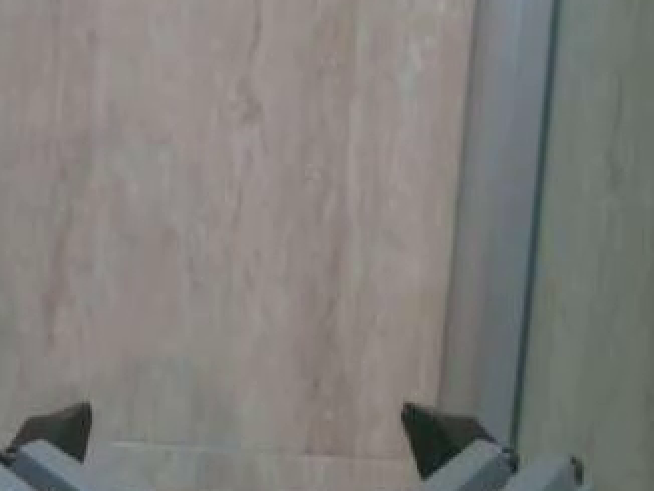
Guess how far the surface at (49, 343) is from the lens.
363 mm.
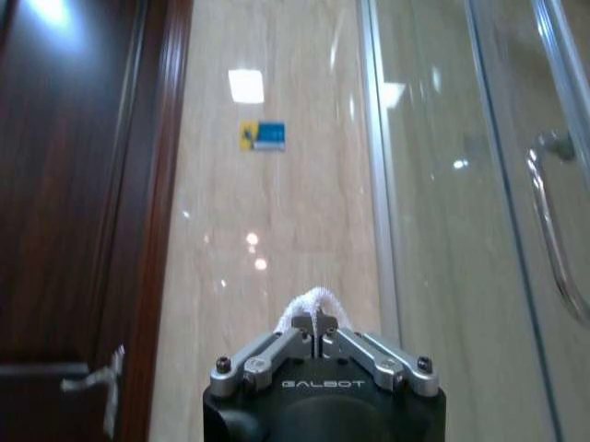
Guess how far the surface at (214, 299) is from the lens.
692 mm.
